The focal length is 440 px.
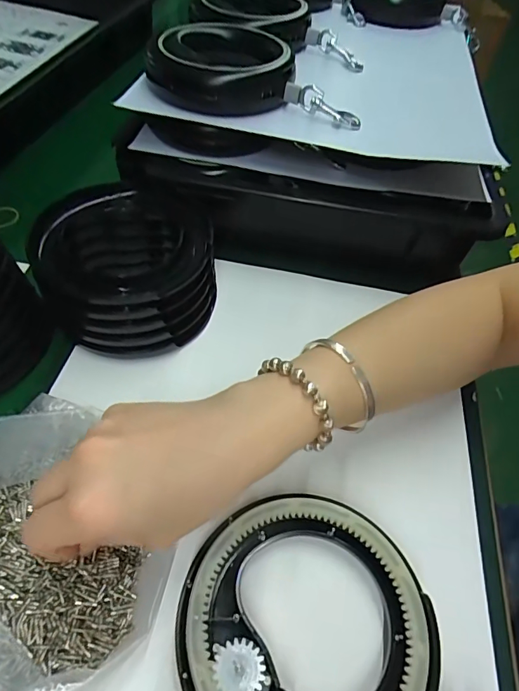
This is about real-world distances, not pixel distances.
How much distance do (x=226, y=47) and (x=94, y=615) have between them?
1.536 feet

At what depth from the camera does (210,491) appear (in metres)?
0.207

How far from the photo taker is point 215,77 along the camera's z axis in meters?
0.348

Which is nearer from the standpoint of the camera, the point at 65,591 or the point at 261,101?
the point at 65,591

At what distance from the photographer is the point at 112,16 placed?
774mm

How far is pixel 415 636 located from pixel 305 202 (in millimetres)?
310

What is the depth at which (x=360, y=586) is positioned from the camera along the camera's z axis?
0.257 m

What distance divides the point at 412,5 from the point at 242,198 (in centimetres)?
38.7

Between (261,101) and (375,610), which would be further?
(261,101)

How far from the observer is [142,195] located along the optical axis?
0.364 meters

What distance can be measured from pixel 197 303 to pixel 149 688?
24.2 centimetres

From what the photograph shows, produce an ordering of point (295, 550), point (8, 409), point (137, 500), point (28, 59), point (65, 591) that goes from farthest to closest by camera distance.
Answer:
1. point (28, 59)
2. point (8, 409)
3. point (295, 550)
4. point (65, 591)
5. point (137, 500)

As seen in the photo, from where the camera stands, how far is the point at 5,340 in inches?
12.42

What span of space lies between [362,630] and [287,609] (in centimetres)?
4.3

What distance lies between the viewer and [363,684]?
23.0 centimetres

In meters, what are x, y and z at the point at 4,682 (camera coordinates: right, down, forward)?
(-0.119, 0.157, 0.203)

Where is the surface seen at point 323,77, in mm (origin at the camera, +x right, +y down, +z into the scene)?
(76, -318, 519)

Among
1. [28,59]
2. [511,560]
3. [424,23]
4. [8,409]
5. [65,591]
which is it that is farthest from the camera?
[28,59]

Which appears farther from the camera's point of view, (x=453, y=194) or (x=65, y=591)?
(x=453, y=194)

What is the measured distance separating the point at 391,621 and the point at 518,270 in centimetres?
22.6

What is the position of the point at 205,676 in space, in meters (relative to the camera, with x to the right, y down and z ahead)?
(-0.025, 0.158, 0.208)

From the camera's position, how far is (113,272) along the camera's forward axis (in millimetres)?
375

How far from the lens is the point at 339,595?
0.839 ft
